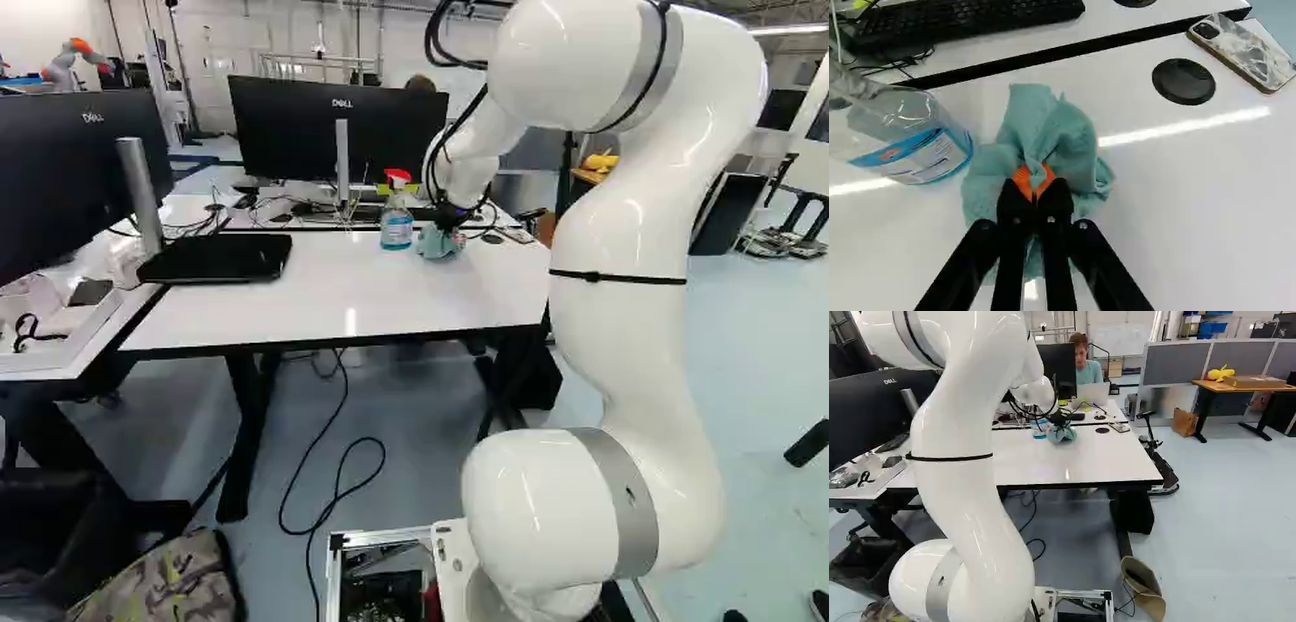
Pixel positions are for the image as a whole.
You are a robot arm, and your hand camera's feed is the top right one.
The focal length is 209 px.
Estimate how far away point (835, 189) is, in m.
0.301
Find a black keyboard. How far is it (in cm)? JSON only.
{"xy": [971, 15], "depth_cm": 38.7}
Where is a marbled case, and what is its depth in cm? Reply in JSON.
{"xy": [1244, 52], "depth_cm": 32.4}
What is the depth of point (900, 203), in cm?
28.4
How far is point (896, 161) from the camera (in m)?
0.213
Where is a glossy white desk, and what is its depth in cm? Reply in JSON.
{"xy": [1199, 225], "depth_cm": 24.2}
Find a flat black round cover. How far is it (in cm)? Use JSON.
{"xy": [1183, 82], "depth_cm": 32.0}
